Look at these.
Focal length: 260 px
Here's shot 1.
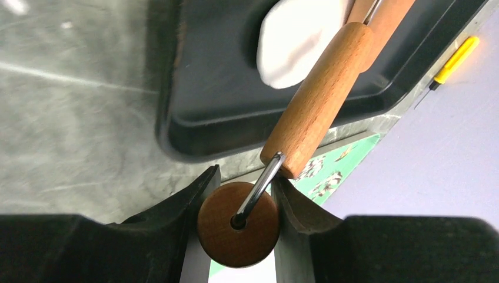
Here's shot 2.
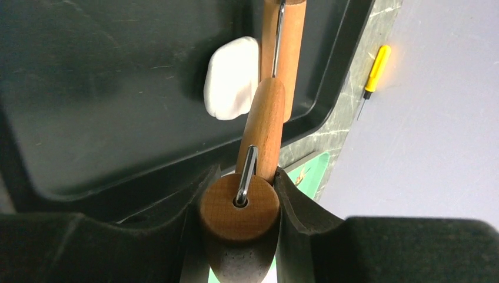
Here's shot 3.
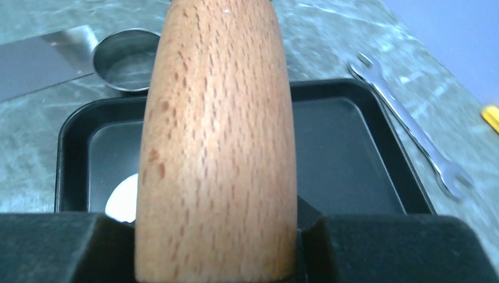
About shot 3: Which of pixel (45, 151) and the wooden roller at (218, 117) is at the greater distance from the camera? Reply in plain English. As for pixel (45, 151) and the wooden roller at (218, 117), the farther away is pixel (45, 151).
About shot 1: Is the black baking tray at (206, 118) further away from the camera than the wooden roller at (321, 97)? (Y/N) Y
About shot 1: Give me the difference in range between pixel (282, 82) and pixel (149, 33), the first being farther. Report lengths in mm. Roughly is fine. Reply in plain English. The depth offset of pixel (282, 82) relative to pixel (149, 33) is 74mm.
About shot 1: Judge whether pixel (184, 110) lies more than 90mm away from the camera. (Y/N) Y
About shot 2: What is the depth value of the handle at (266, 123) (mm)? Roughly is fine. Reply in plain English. From the lens, the handle at (266, 123) is about 149mm away.
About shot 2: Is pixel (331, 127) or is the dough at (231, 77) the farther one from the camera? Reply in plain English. Of the two, pixel (331, 127) and the dough at (231, 77), the farther is pixel (331, 127).
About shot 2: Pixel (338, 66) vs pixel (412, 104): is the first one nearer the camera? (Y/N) Y
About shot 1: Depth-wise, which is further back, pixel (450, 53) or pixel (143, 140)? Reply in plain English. Between pixel (450, 53) and pixel (143, 140), the one lying at greater depth is pixel (450, 53).
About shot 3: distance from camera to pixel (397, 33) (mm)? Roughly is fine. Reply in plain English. The distance from the camera to pixel (397, 33) is 412mm.
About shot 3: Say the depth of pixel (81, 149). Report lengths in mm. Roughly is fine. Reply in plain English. The distance between the lens and pixel (81, 149) is 238mm.
